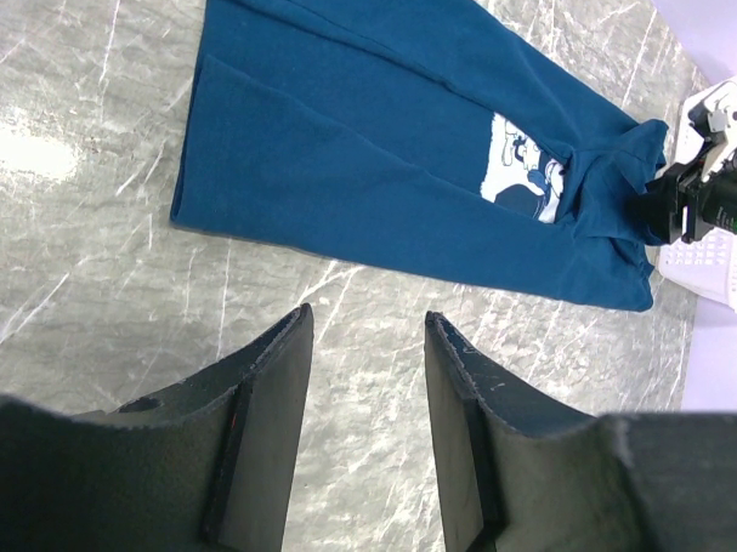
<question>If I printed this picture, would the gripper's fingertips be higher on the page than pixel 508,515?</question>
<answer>Yes</answer>
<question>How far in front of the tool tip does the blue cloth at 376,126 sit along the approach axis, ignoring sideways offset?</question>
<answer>About 9.1 inches</answer>
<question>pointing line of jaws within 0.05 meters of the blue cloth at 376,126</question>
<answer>No</answer>
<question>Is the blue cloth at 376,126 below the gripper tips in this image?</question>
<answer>No</answer>
